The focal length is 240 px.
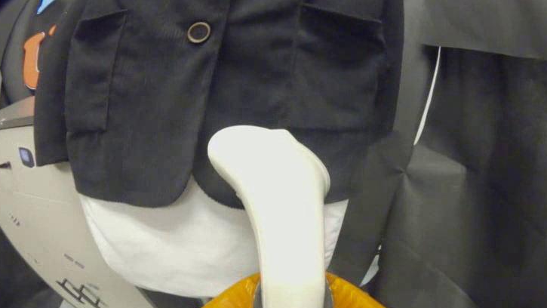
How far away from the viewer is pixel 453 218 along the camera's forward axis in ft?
1.905

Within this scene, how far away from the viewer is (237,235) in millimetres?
265

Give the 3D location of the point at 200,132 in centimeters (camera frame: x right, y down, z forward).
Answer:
(-7.2, -2.5, 23.1)

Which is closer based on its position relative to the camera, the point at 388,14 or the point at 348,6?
the point at 348,6

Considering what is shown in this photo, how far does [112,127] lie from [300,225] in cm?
21.9

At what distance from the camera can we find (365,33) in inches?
8.09

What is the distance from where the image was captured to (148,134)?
21.9 cm

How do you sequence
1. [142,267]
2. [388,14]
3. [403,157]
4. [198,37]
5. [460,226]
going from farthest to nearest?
[403,157], [460,226], [142,267], [388,14], [198,37]

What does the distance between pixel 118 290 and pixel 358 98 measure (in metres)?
0.674

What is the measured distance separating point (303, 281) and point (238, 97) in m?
0.188

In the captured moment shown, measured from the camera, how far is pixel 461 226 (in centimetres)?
54.3

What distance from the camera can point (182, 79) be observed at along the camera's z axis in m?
0.208

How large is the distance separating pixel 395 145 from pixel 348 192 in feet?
1.947

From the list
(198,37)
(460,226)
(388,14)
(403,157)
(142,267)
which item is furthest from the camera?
(403,157)

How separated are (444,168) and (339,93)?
0.634 m

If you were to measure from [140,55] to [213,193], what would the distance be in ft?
0.600

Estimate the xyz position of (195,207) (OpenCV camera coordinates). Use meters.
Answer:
(-0.088, 0.066, 0.255)

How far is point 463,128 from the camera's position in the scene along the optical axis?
55.8 centimetres

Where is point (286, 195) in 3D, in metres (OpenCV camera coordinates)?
(0.007, 0.025, 0.127)

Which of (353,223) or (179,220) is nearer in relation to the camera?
(179,220)

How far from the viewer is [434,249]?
2.088ft

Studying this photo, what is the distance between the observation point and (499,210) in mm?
417
